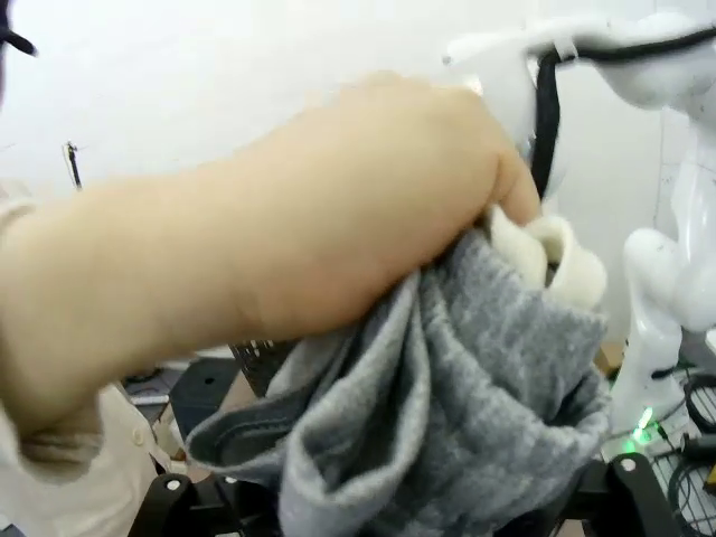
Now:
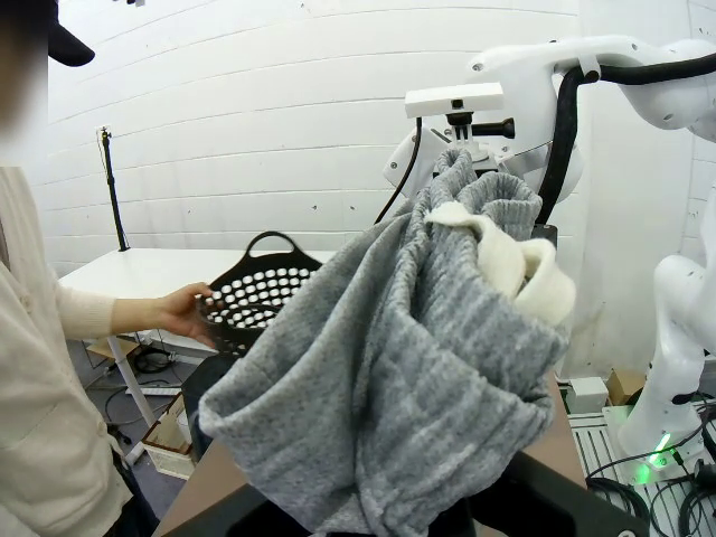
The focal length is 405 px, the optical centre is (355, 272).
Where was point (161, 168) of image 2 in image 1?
[130, 177]
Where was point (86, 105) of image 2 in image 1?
[51, 121]
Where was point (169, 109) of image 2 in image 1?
[132, 117]
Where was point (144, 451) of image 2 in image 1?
hidden
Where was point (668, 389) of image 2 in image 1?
[647, 366]
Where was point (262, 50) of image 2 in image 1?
[219, 50]
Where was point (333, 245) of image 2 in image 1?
hidden
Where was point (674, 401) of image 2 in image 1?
[653, 376]
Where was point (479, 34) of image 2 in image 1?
[437, 15]
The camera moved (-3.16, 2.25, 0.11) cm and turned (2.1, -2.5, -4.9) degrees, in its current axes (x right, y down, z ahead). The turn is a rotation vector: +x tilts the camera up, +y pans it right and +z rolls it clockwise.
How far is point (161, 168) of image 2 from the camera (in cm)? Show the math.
Same point in image 1: (130, 177)
Lens distortion: too large to triangulate
Depth ≈ 187.9 cm
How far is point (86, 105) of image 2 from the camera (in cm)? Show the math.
Same point in image 1: (51, 121)
Lens distortion: too large to triangulate
Depth ≈ 182.1 cm
